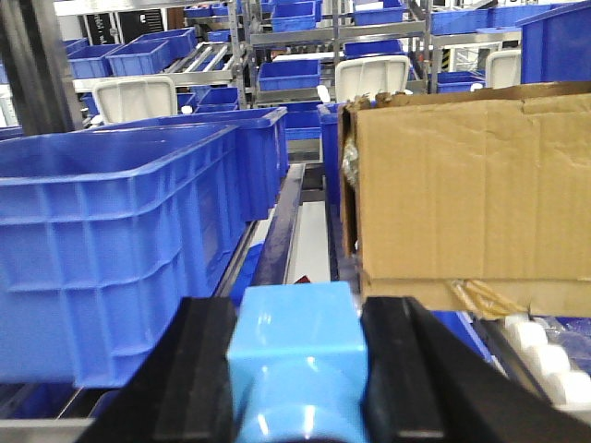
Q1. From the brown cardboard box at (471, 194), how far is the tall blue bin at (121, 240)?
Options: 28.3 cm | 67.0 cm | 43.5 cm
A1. 28.3 cm

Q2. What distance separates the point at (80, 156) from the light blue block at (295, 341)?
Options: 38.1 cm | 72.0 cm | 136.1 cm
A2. 72.0 cm

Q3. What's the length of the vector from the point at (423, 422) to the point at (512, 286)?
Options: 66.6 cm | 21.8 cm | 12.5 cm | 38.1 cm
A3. 38.1 cm

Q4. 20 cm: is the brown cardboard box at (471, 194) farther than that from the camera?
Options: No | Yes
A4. Yes

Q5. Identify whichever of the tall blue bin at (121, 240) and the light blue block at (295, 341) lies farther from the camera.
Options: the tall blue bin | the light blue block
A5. the tall blue bin

